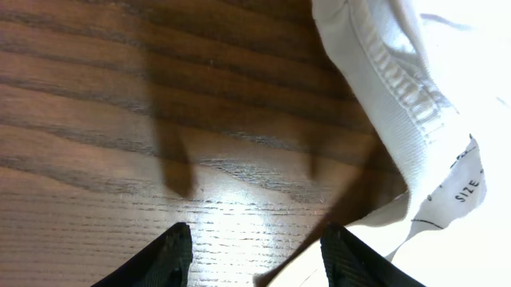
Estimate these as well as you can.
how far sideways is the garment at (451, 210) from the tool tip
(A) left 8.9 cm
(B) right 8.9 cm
B
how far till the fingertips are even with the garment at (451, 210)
2.1 cm
